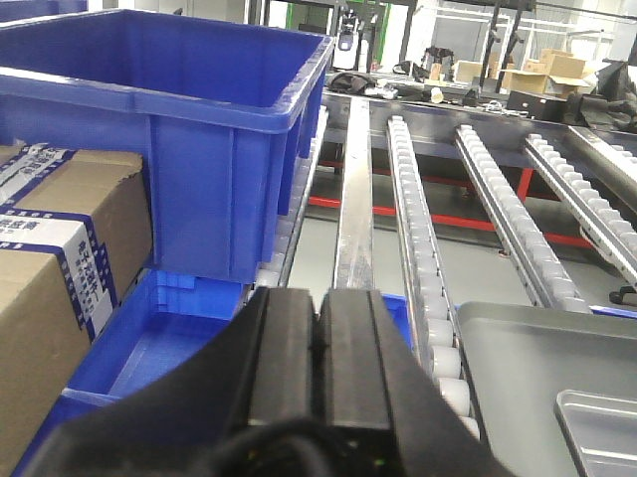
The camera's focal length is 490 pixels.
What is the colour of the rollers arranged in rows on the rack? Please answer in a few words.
White or off-white.
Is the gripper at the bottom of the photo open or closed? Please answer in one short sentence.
The gripper appears to be closed.
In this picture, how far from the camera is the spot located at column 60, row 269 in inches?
11.9 inches.
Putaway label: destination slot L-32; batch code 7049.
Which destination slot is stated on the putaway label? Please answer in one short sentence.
The stated destination slot is L-32.
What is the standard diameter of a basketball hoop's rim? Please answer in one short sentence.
A standard basketball rim has an inner diameter of 18 inches, or about 46 centimetres.
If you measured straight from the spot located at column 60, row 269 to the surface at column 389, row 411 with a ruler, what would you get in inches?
11.0 inches.
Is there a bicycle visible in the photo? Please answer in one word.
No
